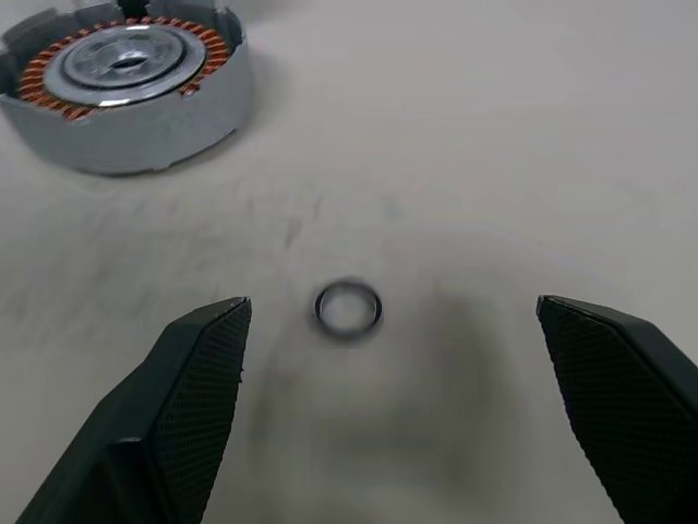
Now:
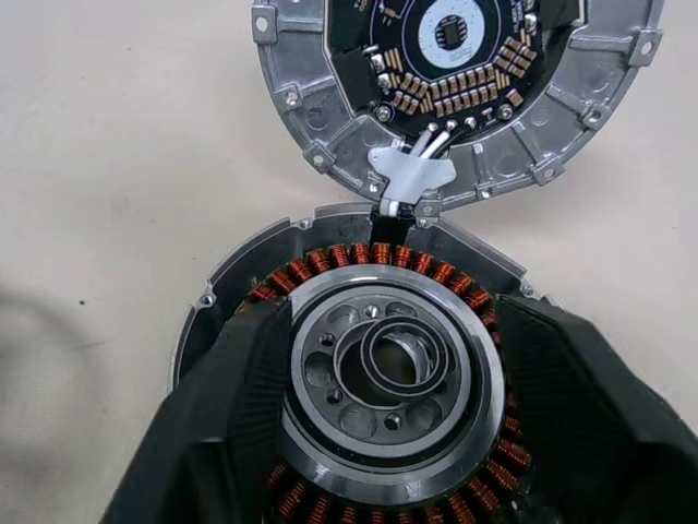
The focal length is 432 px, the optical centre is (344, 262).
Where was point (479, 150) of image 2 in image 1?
out of view
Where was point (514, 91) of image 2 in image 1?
out of view
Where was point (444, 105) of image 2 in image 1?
out of view
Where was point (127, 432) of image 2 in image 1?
out of view
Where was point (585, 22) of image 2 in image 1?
out of view
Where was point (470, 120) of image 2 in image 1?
out of view
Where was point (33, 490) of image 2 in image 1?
out of view
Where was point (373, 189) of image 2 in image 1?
out of view
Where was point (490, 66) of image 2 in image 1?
out of view
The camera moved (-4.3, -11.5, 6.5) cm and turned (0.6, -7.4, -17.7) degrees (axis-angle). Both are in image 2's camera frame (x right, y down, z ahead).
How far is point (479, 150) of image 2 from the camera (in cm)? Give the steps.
Same point in image 1: out of view, so can't triangulate
Depth by eye ≈ 11.6 cm
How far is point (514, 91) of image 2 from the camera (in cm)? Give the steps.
Same point in image 1: out of view, so can't triangulate
Depth by eye ≈ 11.1 cm
